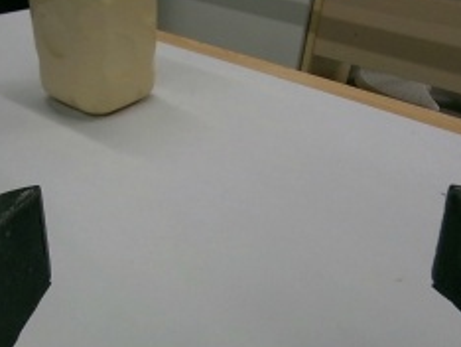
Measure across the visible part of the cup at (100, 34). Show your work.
True size ≈ 9.6 cm
Opposite edges: (36, 40), (154, 30)
Apparent size = sqrt((154 - 36)^2 + (40 - 30)^2) = 118 px
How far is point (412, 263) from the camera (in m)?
0.24
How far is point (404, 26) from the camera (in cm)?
133.4
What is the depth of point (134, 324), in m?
0.20
